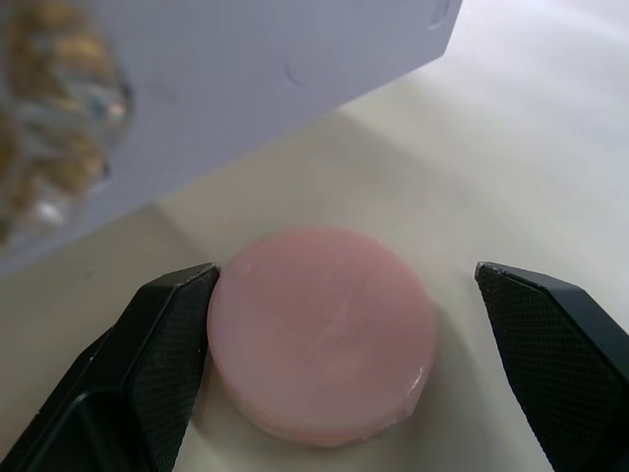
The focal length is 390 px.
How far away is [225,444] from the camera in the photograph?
3.22 inches

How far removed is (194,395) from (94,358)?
30mm

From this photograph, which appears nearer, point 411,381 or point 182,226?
point 411,381

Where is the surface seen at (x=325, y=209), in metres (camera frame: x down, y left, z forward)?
(-0.008, -0.004, 0.126)

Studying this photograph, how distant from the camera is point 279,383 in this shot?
0.280 ft

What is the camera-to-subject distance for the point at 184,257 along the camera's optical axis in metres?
0.108

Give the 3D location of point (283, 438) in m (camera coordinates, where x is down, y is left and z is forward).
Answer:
(0.044, 0.007, 0.083)

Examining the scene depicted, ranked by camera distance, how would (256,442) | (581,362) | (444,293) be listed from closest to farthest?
(581,362) → (256,442) → (444,293)

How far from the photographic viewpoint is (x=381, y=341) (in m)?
0.091

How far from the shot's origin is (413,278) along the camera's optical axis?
10.2 centimetres

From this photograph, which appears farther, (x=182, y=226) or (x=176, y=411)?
(x=182, y=226)

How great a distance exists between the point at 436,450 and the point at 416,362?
0.063ft

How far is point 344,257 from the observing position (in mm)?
104

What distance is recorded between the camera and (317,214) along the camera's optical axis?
12.5 centimetres

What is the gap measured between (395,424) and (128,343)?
0.200ft

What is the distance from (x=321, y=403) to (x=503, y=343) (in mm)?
46

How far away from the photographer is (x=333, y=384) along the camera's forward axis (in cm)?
8.6

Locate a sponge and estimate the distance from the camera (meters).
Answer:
(322, 349), 0.091 meters
